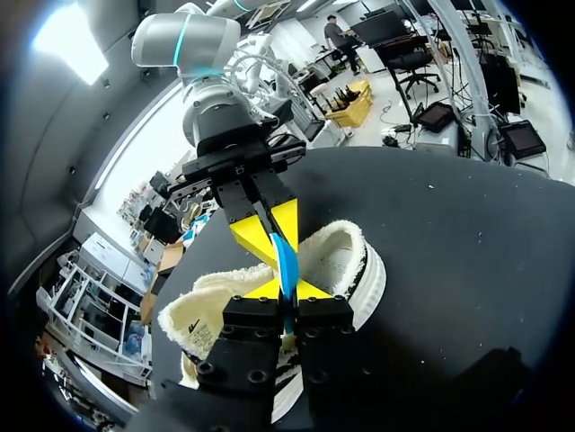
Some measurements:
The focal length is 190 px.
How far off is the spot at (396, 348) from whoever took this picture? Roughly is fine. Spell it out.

ninety-five millimetres

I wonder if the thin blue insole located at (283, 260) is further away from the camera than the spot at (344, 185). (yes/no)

no

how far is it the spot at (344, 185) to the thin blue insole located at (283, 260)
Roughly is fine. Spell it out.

one hundred seventy-nine millimetres

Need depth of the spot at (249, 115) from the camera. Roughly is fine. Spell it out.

one hundred seventy-one millimetres

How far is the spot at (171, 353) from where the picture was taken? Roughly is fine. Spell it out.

two hundred fifty-two millimetres

